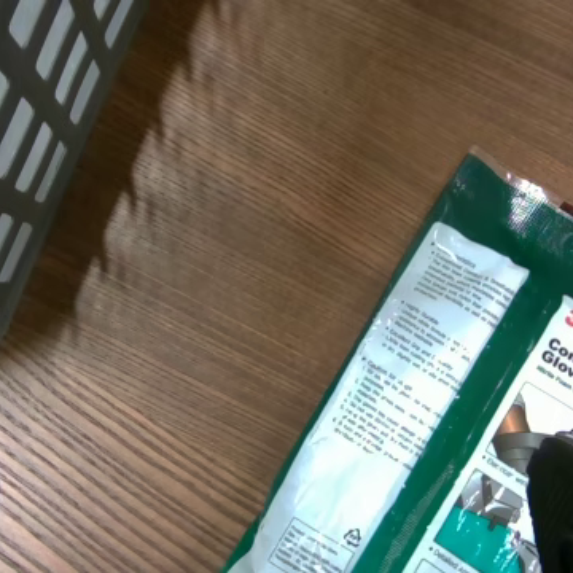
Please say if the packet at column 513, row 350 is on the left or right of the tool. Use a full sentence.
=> To bring the tool in line with the packet at column 513, row 350, nudge it right.
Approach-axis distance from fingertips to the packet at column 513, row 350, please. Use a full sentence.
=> Along the gripper's pointing direction, the packet at column 513, row 350 lies ahead of the fingertips by 13.7cm.
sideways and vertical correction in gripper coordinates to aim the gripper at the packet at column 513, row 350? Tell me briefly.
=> It's 11.9cm right and 6.3cm down.
